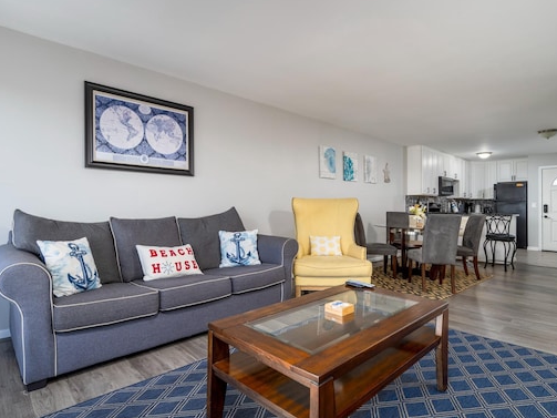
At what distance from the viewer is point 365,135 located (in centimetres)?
596

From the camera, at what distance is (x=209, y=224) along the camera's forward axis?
3.26 meters

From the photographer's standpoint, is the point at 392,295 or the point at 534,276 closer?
the point at 392,295

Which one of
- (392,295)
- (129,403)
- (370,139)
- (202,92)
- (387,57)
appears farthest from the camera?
(370,139)

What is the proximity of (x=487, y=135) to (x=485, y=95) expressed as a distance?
245 cm

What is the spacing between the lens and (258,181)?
414cm

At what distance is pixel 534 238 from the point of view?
26.3ft

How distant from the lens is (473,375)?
6.65ft

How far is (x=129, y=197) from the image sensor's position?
3.05 metres

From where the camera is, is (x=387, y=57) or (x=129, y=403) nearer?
(x=129, y=403)

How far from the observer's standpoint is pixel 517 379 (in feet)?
6.49

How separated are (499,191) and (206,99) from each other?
813 cm

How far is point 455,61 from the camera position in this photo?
3.00 metres

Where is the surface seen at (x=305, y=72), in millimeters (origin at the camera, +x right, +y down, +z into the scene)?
(252, -1313, 3237)

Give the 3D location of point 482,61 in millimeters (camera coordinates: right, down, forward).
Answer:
(1797, -1301, 3003)

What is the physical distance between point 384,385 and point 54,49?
326 centimetres

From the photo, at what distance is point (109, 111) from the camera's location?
2891 millimetres

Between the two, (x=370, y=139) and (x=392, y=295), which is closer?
(x=392, y=295)

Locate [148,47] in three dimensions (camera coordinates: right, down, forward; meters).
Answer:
(-1.07, -1.33, 2.73)

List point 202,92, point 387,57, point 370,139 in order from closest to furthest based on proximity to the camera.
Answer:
point 387,57
point 202,92
point 370,139

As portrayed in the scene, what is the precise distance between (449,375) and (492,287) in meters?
2.72

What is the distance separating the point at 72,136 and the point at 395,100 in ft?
11.4

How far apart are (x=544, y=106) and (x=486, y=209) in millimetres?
5244
